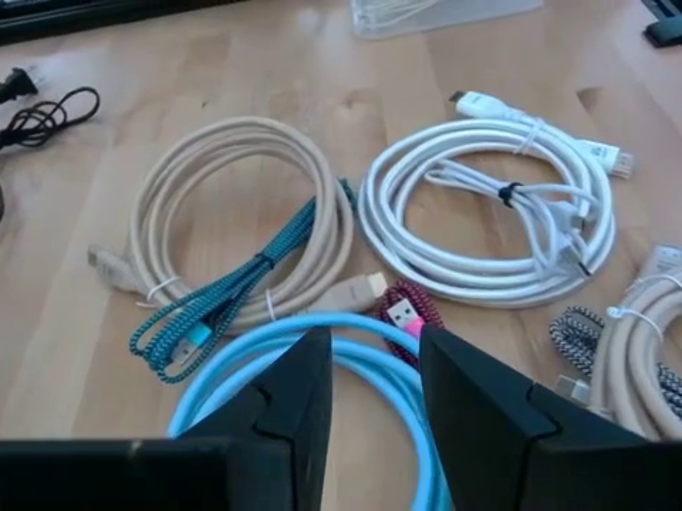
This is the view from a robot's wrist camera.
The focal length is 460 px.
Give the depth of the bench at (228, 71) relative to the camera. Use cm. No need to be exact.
About 43 cm
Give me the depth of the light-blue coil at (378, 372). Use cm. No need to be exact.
About 22 cm
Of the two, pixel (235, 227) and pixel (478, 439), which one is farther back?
Pixel (235, 227)
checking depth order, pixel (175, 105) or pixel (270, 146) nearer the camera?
Pixel (270, 146)
